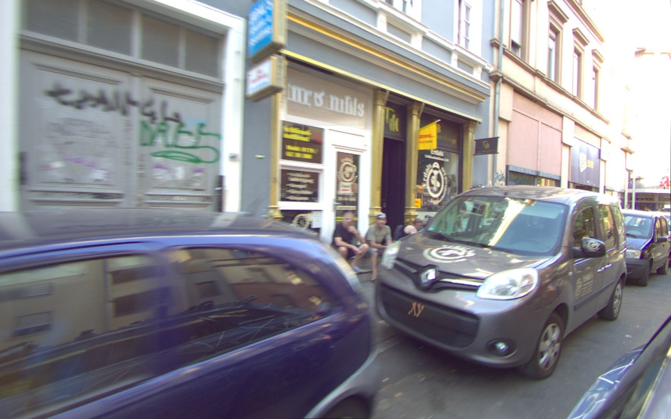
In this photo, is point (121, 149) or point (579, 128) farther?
point (579, 128)

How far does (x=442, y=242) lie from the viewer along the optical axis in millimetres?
3781

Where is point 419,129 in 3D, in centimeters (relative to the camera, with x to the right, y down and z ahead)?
(195, -163, 766)

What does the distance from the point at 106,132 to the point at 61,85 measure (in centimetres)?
63

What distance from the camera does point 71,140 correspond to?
13.1ft

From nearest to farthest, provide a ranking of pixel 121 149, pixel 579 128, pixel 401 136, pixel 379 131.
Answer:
1. pixel 121 149
2. pixel 379 131
3. pixel 401 136
4. pixel 579 128

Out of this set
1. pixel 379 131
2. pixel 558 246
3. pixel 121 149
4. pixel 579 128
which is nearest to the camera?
pixel 558 246

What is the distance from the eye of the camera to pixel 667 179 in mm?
28604

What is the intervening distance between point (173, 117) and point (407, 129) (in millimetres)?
4860

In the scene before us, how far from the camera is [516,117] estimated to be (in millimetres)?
10778

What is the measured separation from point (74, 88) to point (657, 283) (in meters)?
10.7

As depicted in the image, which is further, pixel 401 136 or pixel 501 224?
pixel 401 136

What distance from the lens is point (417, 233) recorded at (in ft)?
13.7

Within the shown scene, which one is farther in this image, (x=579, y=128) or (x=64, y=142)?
(x=579, y=128)

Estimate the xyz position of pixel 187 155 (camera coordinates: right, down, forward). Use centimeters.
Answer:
(-199, -67, 481)

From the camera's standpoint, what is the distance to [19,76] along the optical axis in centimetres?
371

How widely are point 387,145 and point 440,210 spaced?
147 inches

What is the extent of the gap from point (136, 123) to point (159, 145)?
1.20 feet

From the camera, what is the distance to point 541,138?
11870 millimetres

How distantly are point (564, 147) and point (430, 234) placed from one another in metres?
12.3

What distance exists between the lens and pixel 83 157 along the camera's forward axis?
4099 mm

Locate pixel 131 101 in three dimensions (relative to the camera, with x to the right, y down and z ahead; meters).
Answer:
(-2.52, -1.26, 4.38)

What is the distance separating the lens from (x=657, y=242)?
7.38m
